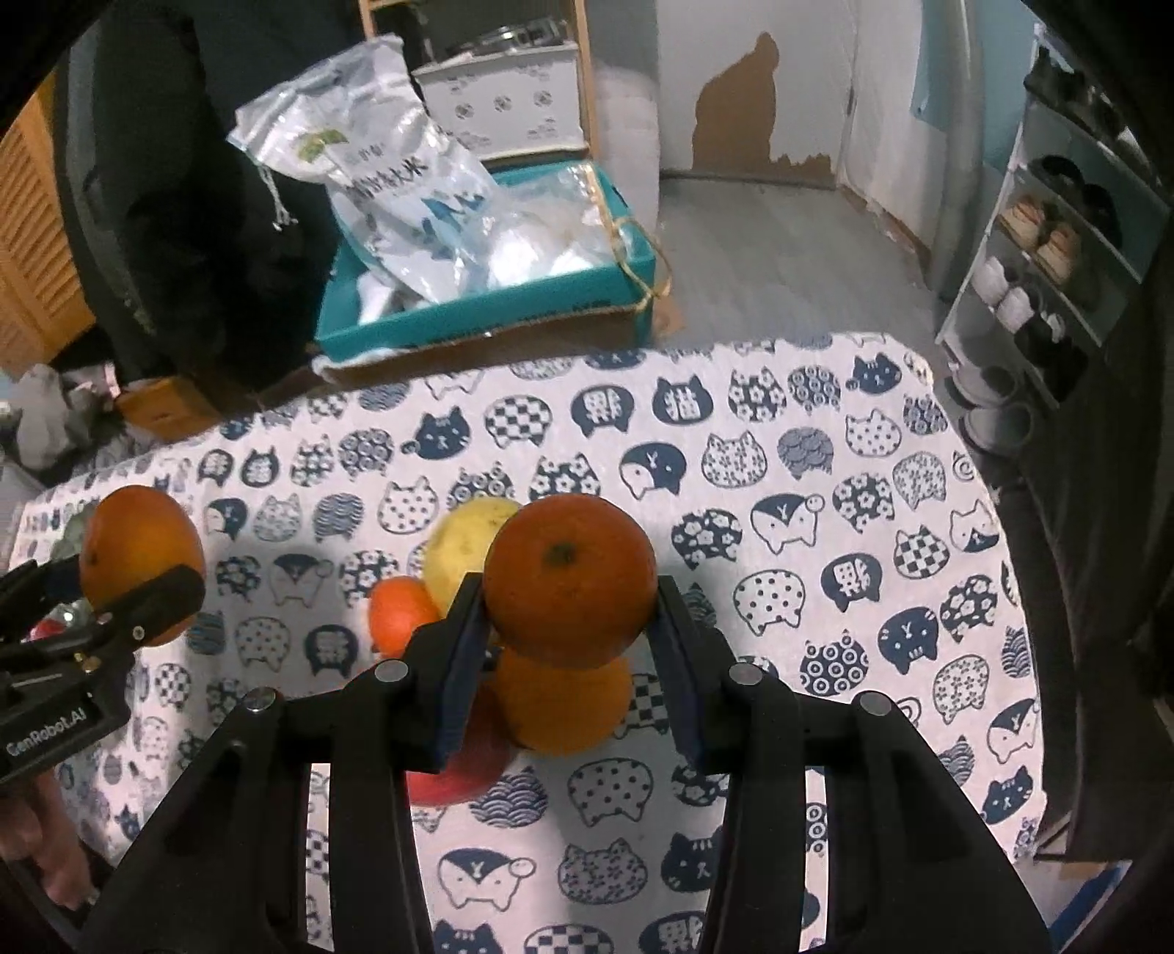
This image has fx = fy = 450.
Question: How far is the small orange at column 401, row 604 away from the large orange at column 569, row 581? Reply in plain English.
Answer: I get 0.141 metres.

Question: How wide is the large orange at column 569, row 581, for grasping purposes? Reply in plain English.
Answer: My estimate is 0.040 metres.

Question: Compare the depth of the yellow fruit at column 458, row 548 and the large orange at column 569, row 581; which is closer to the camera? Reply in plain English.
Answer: The large orange is in front.

